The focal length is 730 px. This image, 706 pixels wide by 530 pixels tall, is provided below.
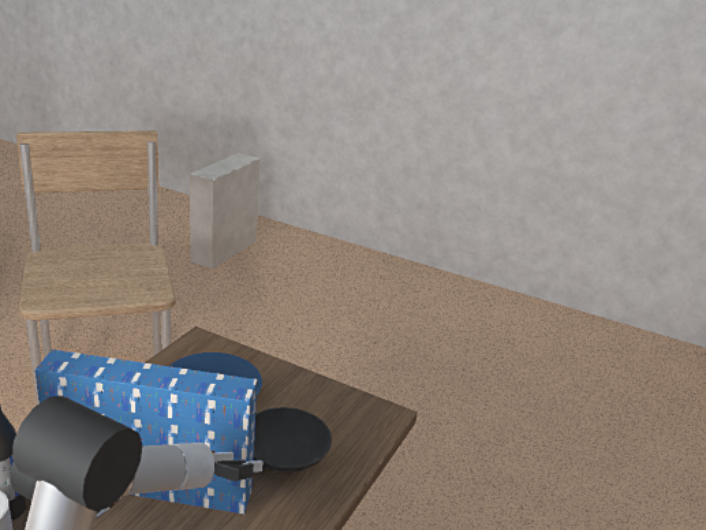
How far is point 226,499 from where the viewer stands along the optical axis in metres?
1.076

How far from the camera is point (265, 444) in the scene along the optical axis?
1225 mm

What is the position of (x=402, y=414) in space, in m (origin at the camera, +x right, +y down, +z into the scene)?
(0.088, 0.277, 1.350)

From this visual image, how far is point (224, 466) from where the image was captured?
88.3 centimetres

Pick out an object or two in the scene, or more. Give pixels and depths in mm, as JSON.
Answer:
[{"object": "bowl", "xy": [290, 439], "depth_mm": 1246}]

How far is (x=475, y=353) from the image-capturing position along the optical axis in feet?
9.461

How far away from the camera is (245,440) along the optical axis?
3.356 ft

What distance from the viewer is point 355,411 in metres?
1.341

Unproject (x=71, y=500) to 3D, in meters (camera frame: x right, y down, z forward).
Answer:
(-0.242, 0.204, 0.604)

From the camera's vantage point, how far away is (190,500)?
1.085 m

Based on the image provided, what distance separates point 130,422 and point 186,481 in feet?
0.688

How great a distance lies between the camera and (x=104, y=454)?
59.5 cm
